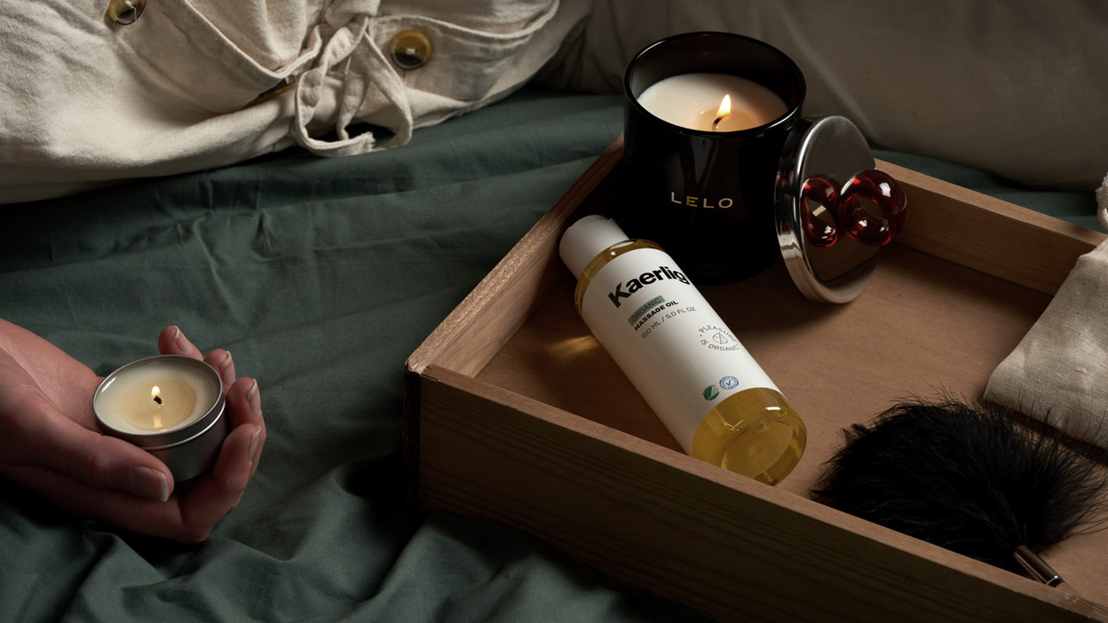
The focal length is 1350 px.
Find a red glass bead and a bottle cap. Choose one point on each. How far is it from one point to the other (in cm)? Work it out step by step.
Red glass bead: at (882, 201), depth ≈ 59.0 cm
Bottle cap: at (589, 240), depth ≈ 57.8 cm
Difference across the image ≈ 12.9 cm
Depth difference = 59.0 - 57.8 = 1.2 cm
Distance = √(difference across the image² + depth difference²) = √(12.9² + 1.2²) = 13.0 cm
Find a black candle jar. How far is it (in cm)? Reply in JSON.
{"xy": [706, 163], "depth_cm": 57.1}
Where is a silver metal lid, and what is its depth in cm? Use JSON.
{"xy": [796, 246], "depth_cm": 57.5}
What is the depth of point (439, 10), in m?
0.710
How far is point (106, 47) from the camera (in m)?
0.610
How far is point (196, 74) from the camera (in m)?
0.639
